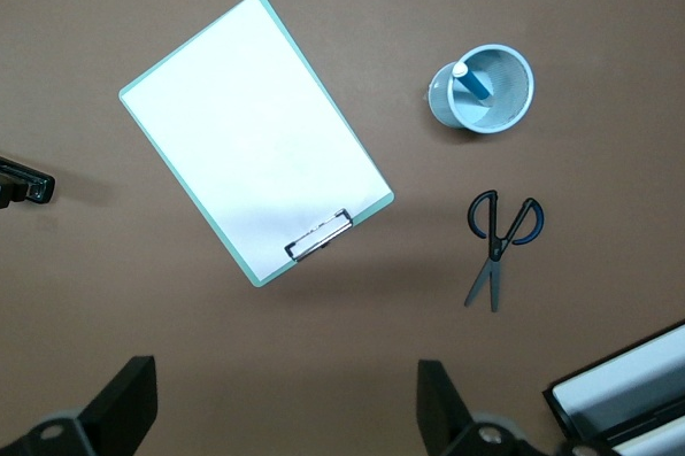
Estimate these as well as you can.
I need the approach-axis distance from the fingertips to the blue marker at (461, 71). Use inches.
About 11.6 in
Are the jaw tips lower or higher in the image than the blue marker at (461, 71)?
Lower
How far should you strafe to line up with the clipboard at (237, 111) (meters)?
0.089 m to the left
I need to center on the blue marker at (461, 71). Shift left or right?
Right
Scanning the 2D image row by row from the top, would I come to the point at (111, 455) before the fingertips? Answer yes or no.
No
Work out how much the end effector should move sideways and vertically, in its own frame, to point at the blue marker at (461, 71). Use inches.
6.0 in to the right, then 6.4 in up
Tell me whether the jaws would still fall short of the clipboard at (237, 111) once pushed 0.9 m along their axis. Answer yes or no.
No
